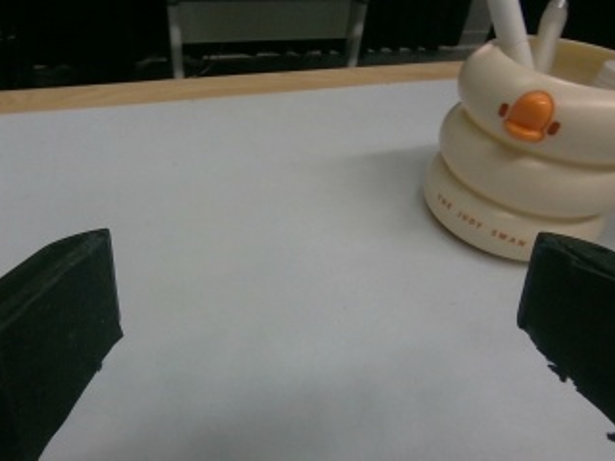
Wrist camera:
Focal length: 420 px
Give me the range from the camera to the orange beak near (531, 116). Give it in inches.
7.5 inches
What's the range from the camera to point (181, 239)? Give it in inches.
9.0 inches
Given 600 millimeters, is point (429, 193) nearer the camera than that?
Yes
